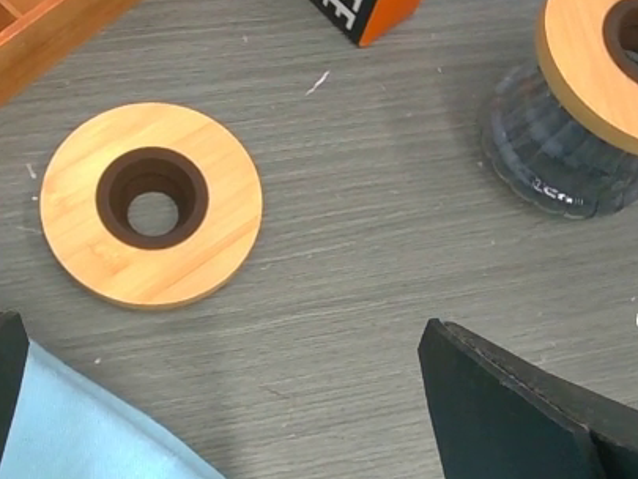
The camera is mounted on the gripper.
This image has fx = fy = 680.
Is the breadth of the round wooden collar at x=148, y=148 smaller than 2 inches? no
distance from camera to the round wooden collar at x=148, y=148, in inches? 14.9 inches
